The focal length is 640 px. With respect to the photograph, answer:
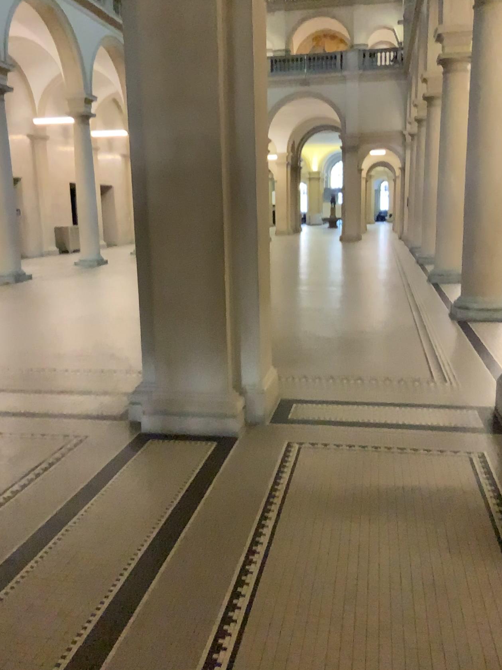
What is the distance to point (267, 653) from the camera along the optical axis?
2.21m

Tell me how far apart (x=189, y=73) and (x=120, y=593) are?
309 cm

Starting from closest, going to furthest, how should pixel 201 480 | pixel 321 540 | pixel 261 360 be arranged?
pixel 321 540
pixel 201 480
pixel 261 360

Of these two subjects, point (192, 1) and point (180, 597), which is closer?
point (180, 597)

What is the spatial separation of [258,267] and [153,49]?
160 centimetres

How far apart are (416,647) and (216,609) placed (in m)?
0.75

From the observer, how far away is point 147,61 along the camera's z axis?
4059 millimetres

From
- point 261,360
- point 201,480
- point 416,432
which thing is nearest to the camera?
point 201,480

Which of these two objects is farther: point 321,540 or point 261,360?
point 261,360

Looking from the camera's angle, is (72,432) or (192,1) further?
(72,432)

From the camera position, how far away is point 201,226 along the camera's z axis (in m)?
4.22

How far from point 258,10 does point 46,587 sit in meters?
3.80

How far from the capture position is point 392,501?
3317 millimetres

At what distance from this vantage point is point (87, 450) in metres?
4.12

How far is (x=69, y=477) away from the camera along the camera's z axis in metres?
3.71

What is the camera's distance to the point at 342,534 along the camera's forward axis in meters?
3.01

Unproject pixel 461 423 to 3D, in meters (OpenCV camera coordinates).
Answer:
(1.45, 0.61, 4.39)

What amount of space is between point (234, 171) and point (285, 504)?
86.2 inches

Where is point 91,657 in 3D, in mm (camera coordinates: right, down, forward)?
(-549, 1102, 2216)

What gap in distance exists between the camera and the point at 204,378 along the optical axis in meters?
4.40

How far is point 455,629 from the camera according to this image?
2311 mm

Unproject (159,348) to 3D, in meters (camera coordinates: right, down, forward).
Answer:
(-0.63, 0.09, 4.42)

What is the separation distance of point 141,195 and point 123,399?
5.20ft
